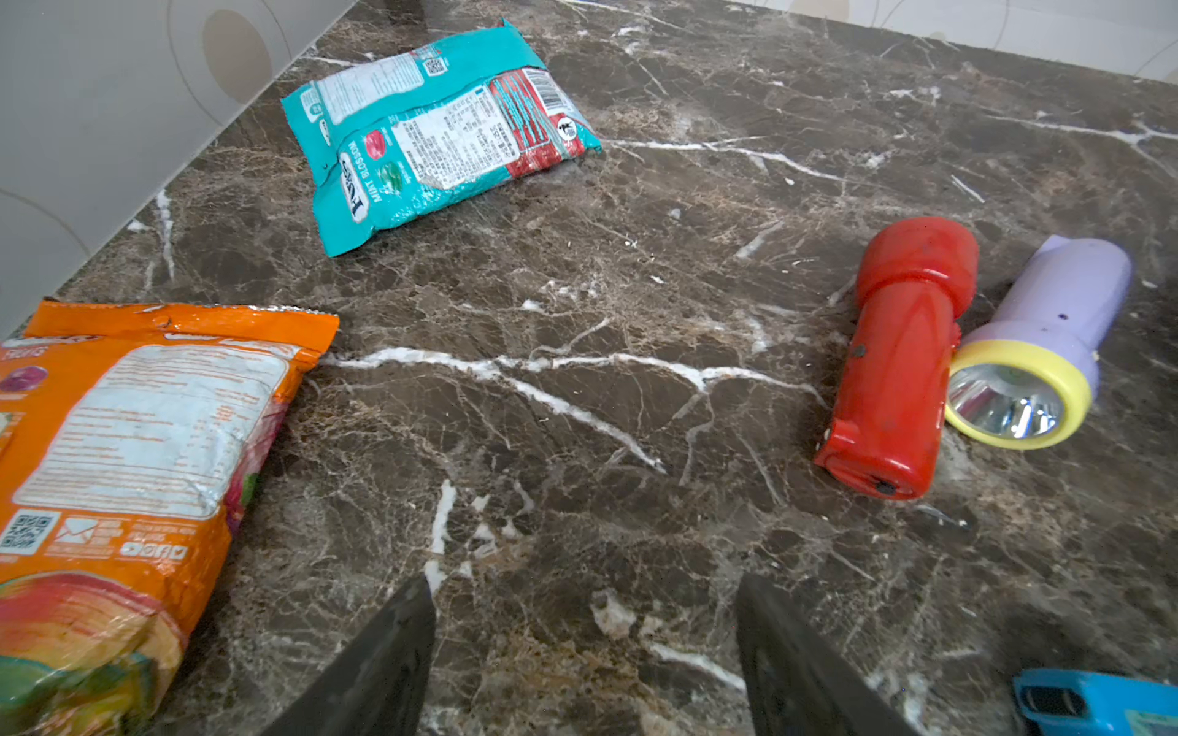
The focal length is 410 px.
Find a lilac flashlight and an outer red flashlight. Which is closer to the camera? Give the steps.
Lilac flashlight: at (1024, 374), depth ≈ 16.1 cm
Outer red flashlight: at (918, 269), depth ≈ 18.2 cm
Depths: 16.1 < 18.2
Closer to the camera: lilac flashlight
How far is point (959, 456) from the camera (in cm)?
18.6
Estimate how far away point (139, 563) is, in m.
0.126
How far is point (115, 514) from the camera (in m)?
0.131
